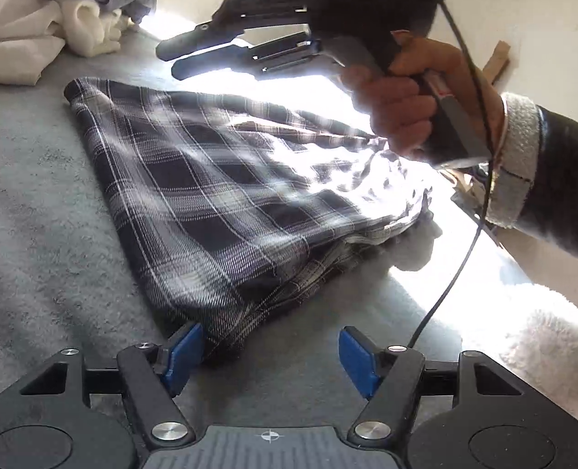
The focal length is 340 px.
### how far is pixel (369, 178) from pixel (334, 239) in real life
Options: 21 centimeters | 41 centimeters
21 centimeters

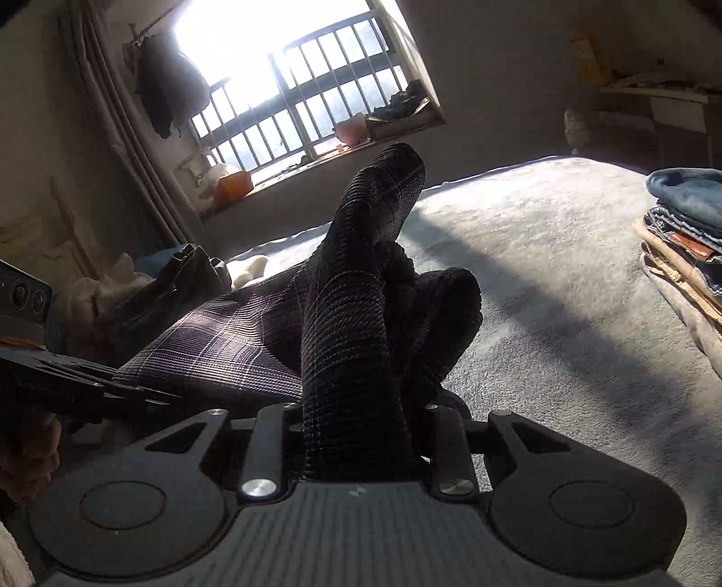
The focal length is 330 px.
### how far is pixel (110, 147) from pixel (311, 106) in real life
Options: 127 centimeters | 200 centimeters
127 centimeters

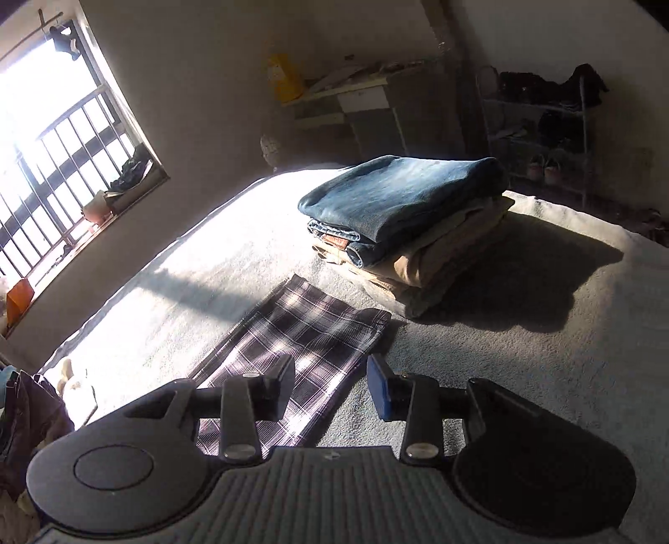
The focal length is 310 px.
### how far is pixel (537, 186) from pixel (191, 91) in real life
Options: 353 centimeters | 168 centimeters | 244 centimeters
168 centimeters

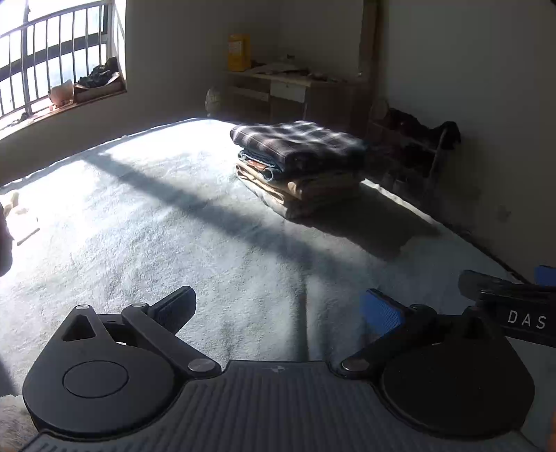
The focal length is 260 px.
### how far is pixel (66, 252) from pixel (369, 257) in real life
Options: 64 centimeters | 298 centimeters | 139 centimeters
64 centimeters

